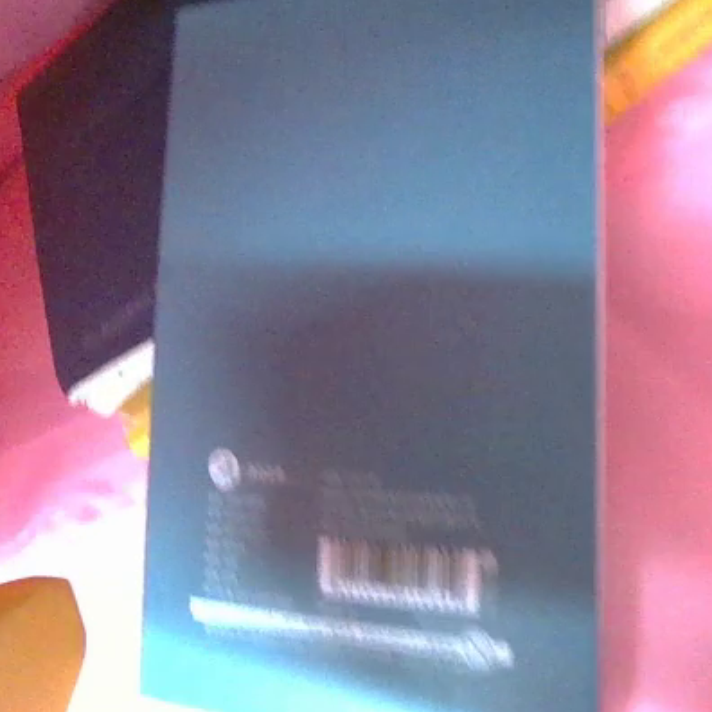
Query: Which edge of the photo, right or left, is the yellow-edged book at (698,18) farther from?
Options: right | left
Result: left
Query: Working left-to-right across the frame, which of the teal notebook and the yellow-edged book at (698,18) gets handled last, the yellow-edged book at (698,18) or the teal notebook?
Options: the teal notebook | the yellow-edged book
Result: the yellow-edged book
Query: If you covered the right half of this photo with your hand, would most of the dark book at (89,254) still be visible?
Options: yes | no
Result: yes
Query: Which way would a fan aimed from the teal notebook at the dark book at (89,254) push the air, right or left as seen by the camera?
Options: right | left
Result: left
